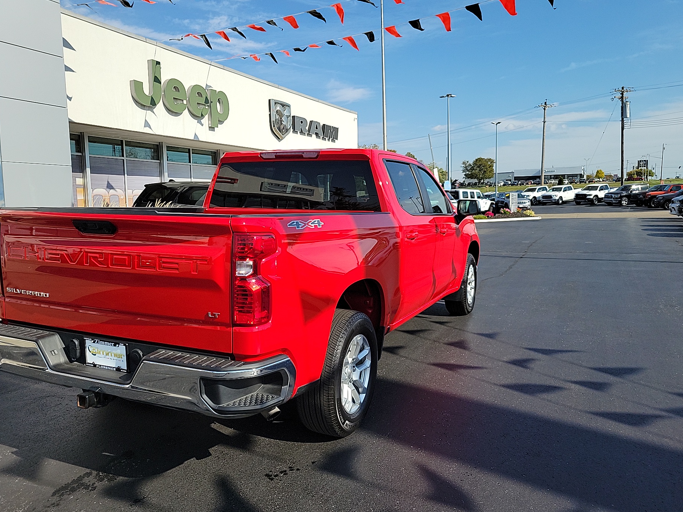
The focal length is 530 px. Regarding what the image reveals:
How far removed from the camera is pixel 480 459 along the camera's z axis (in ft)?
10.6

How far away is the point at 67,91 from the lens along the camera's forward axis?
12.8 m

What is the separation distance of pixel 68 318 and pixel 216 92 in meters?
15.9

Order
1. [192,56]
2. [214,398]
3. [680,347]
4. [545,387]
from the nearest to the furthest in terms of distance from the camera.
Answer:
[214,398] → [545,387] → [680,347] → [192,56]

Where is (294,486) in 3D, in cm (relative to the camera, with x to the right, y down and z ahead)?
(-26, 129, 297)

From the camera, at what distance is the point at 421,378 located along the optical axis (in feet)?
15.2

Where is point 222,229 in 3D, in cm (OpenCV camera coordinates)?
(-59, -13, 260)

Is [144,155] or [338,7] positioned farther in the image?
[144,155]

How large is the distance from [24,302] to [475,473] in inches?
117

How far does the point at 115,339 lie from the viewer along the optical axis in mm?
2987

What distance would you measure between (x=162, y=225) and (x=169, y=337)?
605 mm

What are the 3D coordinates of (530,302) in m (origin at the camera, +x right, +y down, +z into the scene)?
(2.78, 0.68, 7.78)

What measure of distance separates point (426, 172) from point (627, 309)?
3671 mm

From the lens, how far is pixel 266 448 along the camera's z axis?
3.42m

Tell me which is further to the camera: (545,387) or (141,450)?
(545,387)

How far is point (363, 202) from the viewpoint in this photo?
4.40 metres

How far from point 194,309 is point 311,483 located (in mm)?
1203

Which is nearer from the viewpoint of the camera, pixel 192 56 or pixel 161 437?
pixel 161 437

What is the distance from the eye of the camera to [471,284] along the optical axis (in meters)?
7.02

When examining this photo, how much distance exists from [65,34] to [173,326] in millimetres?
12879

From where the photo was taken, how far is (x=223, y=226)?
260 centimetres

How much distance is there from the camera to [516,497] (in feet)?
9.28

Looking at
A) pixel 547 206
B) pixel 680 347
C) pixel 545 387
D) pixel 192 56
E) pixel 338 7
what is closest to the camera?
pixel 545 387
